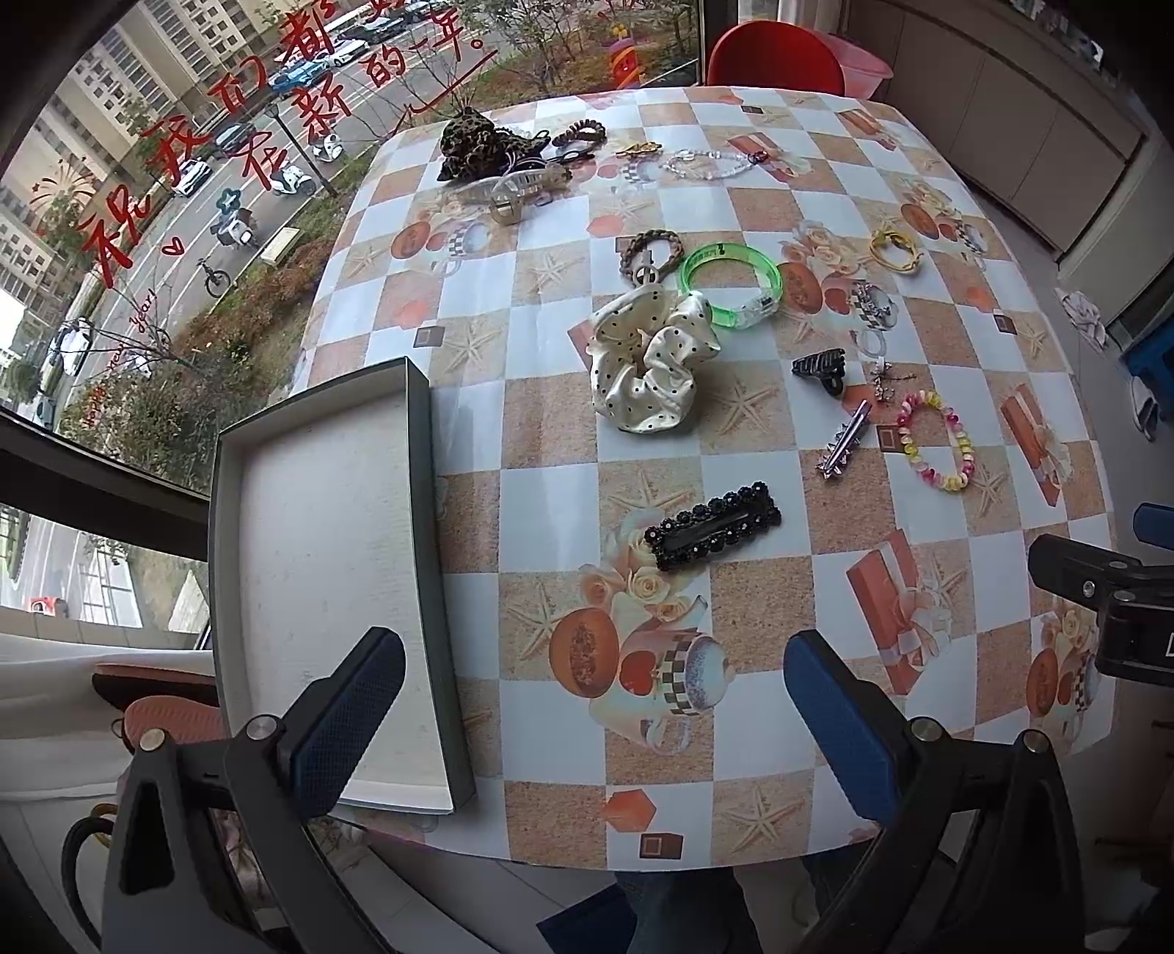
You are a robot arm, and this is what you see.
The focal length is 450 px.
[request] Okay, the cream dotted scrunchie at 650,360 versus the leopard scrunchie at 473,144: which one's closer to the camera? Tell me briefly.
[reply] The cream dotted scrunchie is closer to the camera.
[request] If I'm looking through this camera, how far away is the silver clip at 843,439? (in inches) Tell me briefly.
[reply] The depth is 10 inches.
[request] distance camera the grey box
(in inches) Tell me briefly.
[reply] Looks like 11 inches.
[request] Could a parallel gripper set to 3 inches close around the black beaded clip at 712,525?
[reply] Yes
